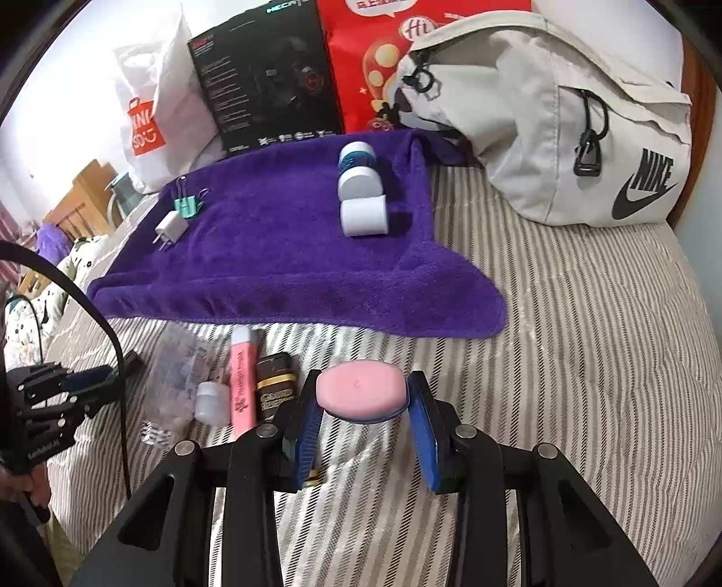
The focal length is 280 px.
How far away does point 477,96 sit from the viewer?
0.158m

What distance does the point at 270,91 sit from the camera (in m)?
0.274

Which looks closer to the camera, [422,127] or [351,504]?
[351,504]

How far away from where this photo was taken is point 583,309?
0.503ft

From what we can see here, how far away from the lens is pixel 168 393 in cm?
12.4

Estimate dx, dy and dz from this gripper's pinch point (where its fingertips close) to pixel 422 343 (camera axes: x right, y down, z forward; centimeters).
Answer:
(3.1, -1.6, 2.9)

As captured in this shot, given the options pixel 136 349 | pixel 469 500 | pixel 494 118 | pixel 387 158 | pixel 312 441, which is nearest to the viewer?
pixel 469 500

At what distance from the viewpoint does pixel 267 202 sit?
0.261 meters

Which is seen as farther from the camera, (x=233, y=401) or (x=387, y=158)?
(x=387, y=158)

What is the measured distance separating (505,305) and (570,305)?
0.185 ft

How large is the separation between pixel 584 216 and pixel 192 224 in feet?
1.310

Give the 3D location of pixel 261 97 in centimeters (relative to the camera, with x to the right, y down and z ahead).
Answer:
(-14.5, -29.1, 28.2)

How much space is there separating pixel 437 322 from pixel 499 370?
0.150ft

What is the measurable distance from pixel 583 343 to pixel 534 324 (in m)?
0.040

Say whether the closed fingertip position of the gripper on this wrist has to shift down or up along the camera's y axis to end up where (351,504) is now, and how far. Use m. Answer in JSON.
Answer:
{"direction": "down", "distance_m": 0.062}

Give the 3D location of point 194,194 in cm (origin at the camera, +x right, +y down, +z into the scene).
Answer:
(-23.3, -15.3, 30.1)

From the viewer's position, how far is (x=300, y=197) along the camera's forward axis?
0.840 ft

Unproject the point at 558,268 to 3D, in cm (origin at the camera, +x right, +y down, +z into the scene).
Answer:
(14.8, -3.0, 17.6)

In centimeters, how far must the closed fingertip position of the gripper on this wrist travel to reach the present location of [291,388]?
4.7

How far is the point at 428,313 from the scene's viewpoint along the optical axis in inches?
5.81

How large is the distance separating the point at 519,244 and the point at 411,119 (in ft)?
0.637

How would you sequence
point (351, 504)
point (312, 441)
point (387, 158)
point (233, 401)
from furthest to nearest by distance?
point (387, 158) > point (233, 401) > point (351, 504) > point (312, 441)

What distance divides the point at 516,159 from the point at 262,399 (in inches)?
9.64

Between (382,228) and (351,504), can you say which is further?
(382,228)

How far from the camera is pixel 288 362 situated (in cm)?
15.6

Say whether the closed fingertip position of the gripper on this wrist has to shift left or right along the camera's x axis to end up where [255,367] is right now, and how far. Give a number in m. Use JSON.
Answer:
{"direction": "left", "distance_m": 0.069}

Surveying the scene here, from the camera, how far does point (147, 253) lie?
250mm
